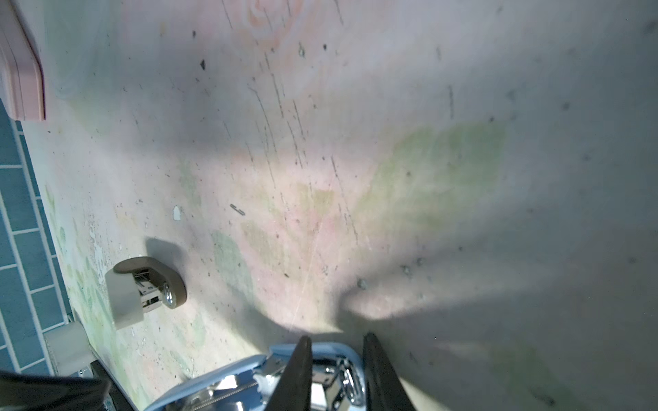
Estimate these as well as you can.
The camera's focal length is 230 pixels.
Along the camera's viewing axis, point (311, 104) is 3.6 inches out.
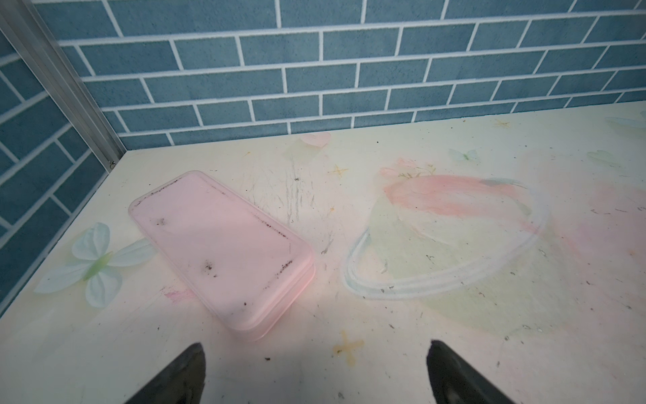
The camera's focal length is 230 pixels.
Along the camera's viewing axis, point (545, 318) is 7.3 inches out.
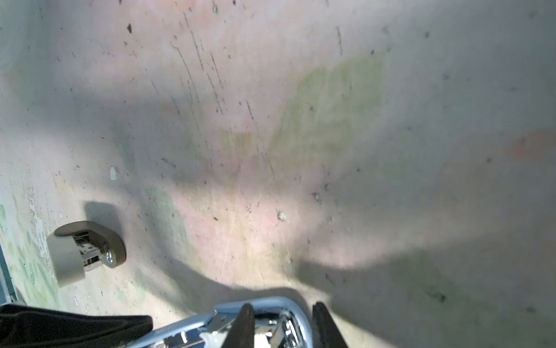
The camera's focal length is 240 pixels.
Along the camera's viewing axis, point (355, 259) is 3.5 inches out.
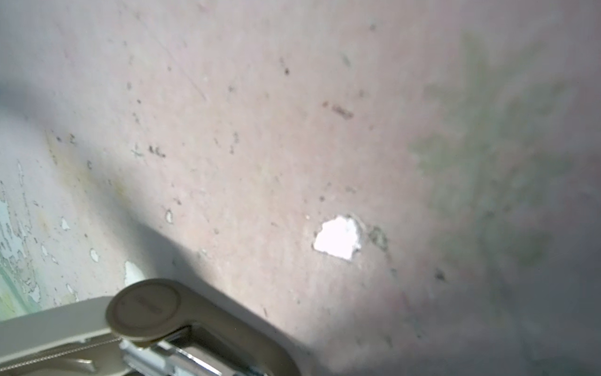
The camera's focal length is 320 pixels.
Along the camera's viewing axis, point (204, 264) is 3.9 inches out.
